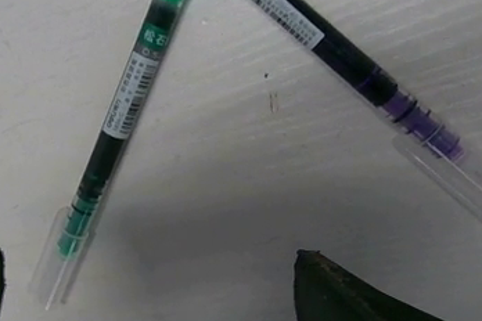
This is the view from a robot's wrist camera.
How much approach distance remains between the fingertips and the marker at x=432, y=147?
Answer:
That'd be 3.8 cm.
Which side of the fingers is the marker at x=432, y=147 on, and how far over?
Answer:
Something like 8.8 cm right.
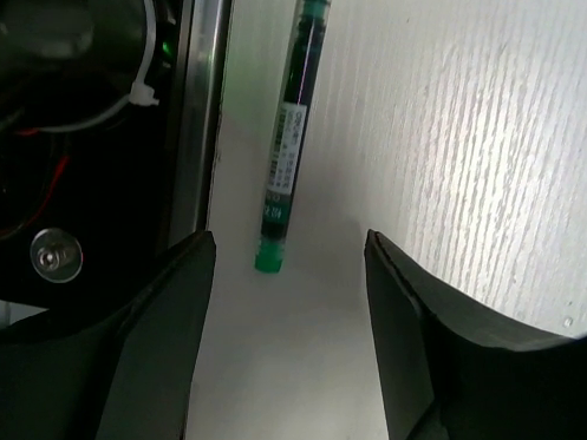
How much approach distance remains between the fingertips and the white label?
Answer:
That'd be 3.4 cm.
